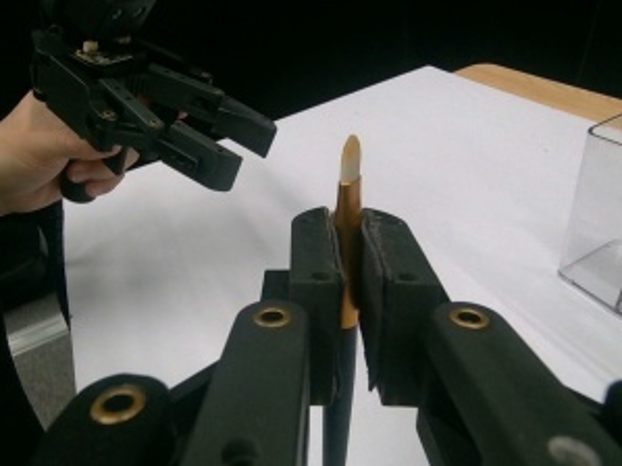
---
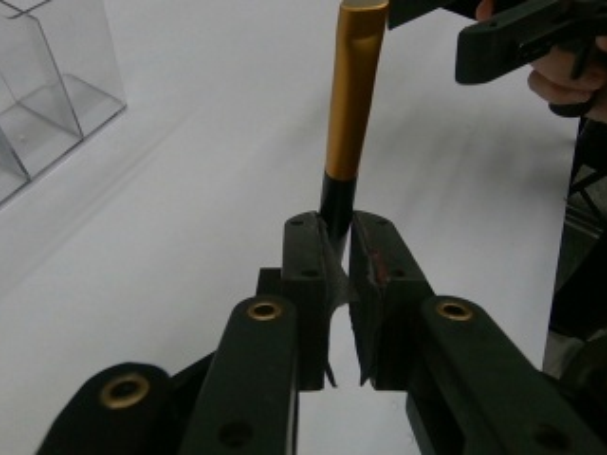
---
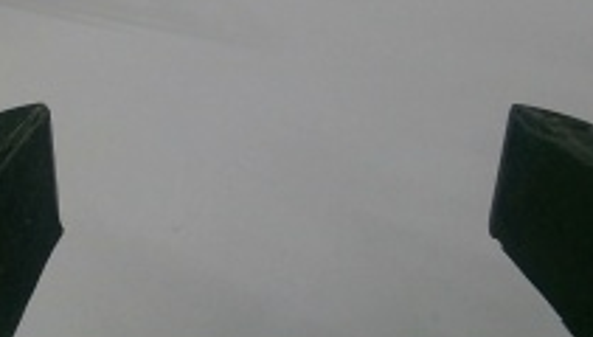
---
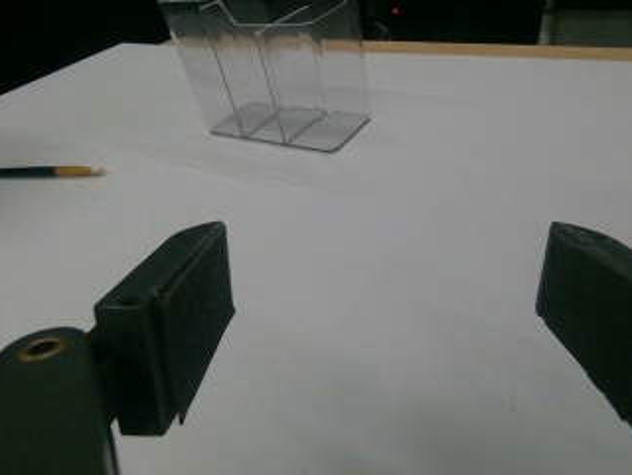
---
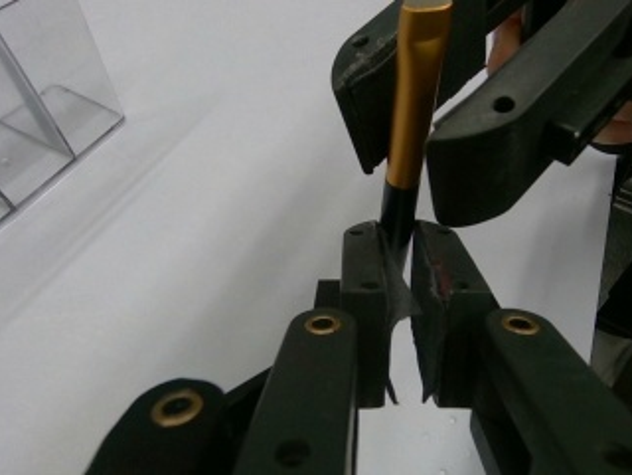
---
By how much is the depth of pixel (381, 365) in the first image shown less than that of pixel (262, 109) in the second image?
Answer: 8.8 inches.
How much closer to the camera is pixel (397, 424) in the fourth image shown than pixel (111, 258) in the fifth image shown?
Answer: 3.1 inches.
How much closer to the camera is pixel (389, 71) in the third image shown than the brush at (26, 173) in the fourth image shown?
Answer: 4.9 inches.
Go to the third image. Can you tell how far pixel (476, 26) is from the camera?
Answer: 9.7 inches.
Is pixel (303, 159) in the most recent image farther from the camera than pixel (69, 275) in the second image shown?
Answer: Yep.
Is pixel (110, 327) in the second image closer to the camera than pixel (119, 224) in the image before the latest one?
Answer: Yep.
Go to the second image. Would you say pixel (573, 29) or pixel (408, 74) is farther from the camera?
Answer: Pixel (408, 74).
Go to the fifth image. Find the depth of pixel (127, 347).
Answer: 8.0 inches.
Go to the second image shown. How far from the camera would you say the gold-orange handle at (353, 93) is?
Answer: 3.1 inches.
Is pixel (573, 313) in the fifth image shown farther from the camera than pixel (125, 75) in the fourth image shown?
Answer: Nope.
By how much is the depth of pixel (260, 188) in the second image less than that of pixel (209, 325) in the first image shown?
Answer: 1.7 inches.
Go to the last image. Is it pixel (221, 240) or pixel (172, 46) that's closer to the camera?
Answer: Pixel (221, 240).
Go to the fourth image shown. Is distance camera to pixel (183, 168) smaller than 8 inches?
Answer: Nope.
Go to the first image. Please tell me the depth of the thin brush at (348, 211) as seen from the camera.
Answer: 4.1 inches.
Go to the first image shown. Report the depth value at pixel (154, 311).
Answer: 12.9 inches.
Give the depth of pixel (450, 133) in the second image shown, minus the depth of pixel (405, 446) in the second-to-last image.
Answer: 7.2 inches.
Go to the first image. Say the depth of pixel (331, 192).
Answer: 16.3 inches.
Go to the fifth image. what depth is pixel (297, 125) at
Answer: 11.3 inches.
